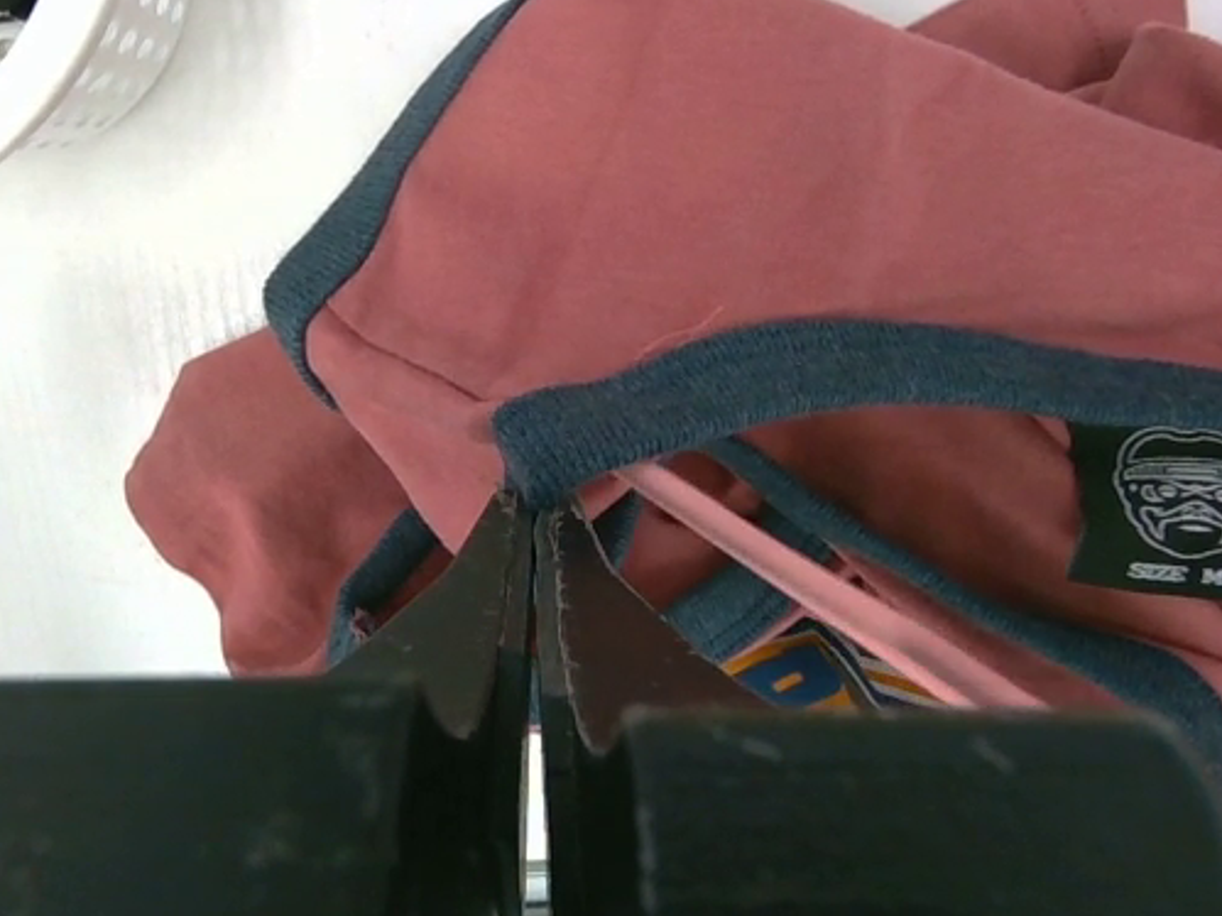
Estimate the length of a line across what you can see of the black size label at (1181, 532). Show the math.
True size: about 3.0 cm
Endpoints: (1178, 595), (1187, 428)
Size in the image = sqrt((1187 - 1178)^2 + (595 - 428)^2) = 167 px
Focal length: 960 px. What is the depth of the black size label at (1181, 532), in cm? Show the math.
Distance = focal length * true size / size in the image = 960 * 3.0 / 167 = 17.2 cm
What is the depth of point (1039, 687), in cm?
18.1
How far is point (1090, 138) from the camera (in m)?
0.164
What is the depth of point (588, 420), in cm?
13.6
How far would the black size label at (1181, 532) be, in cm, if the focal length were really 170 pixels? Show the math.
Distance = focal length * true size / size in the image = 170 * 3.0 / 167 = 3.1 cm
